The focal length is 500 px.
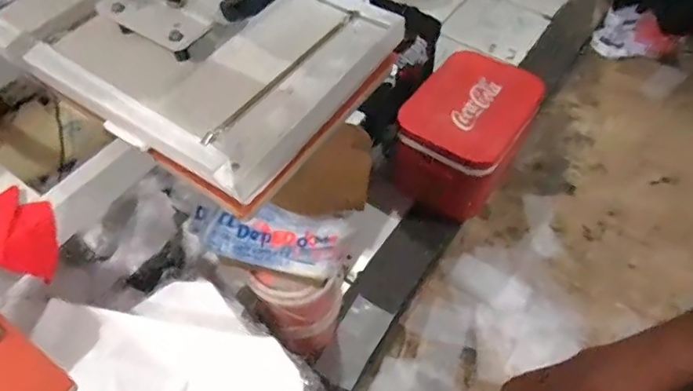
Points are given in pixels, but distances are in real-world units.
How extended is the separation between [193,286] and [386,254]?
2.539 ft

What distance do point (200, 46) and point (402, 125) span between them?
867 mm

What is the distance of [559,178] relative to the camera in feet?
6.26

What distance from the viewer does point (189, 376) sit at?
0.81 metres

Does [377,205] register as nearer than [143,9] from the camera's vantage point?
No

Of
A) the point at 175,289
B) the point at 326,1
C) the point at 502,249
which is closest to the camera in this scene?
the point at 326,1

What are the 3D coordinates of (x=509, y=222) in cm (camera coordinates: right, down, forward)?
(57.9, 9.6, 176.5)

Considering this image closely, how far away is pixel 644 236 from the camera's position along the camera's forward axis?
1747 mm

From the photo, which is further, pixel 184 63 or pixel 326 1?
pixel 326 1

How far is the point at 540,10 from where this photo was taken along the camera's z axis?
2.57 metres

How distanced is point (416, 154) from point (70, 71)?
1.05 metres

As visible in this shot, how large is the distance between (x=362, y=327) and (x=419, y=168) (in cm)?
54.1

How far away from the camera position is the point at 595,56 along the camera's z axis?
2456mm

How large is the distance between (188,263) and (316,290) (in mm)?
440

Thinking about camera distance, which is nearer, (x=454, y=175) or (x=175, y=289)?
(x=175, y=289)

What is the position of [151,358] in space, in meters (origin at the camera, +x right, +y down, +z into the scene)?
(-0.315, 0.263, 0.807)

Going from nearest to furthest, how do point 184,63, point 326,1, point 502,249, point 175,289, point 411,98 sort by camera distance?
point 184,63 → point 326,1 → point 175,289 → point 411,98 → point 502,249

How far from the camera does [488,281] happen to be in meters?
1.64

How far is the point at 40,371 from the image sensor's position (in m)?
0.59

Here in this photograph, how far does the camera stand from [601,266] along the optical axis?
169.1 centimetres

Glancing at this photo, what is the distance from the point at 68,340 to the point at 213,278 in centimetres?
73.2

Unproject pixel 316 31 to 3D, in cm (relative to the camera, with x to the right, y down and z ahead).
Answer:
(-5.0, -27.0, 82.5)

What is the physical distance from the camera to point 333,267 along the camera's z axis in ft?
3.47
